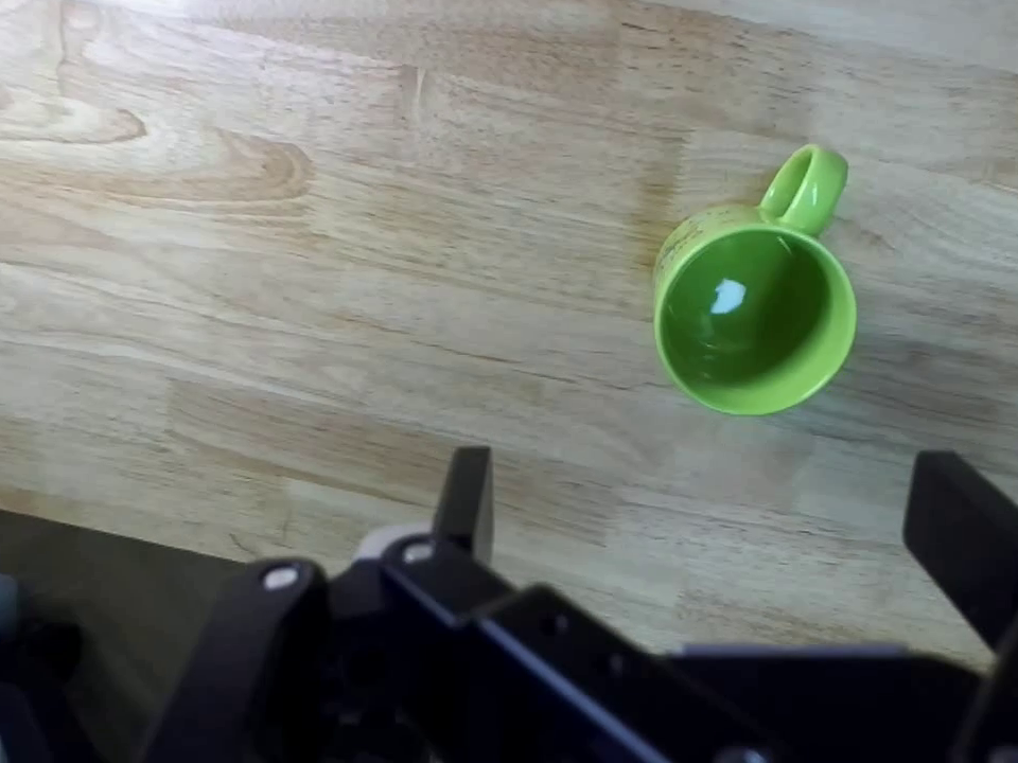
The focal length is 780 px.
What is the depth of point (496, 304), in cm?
44.3
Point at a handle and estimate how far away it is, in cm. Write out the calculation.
Position in the image: (796, 205)
Edges: (788, 227), (822, 147)
Span in the image = √((822 - 788)² + (227 - 147)²) = 87 px
True span ≈ 3.7 cm
Distance from the camera = focal length · true span / span in the image = 780 · 3.7 / 87 = 33.2 cm
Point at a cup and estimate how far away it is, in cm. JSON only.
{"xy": [754, 300], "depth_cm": 42.2}
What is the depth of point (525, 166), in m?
0.417
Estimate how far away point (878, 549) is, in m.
0.471
